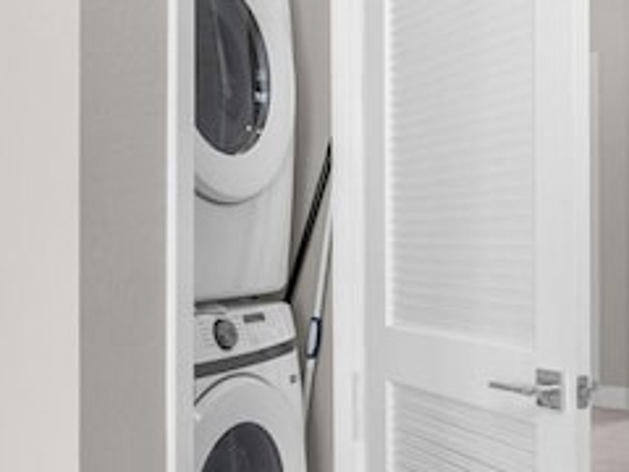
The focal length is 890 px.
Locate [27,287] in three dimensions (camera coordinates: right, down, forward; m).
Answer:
(-0.41, 0.07, 1.28)

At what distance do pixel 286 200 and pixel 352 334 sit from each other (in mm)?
383

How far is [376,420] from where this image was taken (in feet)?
7.01

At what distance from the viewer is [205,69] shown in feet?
6.75

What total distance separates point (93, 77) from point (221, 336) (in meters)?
0.86

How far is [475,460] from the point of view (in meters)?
1.81

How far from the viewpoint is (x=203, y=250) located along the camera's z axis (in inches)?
80.0

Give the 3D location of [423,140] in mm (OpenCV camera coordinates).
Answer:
(245, -215, 1967)

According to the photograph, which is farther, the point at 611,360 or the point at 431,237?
the point at 611,360

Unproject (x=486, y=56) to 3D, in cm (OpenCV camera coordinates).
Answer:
(35, -36, 175)

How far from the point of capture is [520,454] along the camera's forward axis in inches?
66.5

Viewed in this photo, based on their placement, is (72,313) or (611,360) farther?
(611,360)

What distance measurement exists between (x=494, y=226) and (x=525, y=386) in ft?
1.04

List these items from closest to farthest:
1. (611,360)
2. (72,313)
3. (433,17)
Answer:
(72,313)
(433,17)
(611,360)

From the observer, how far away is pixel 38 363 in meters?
1.28

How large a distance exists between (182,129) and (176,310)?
291 millimetres

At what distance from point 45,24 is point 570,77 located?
2.90 ft

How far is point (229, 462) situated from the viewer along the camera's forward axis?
2.07 metres

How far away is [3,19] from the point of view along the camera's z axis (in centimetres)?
131

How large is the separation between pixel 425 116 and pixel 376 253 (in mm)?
362

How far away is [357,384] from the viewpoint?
222cm

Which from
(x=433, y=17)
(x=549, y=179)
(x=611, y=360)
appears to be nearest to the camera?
(x=549, y=179)

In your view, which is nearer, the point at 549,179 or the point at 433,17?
the point at 549,179
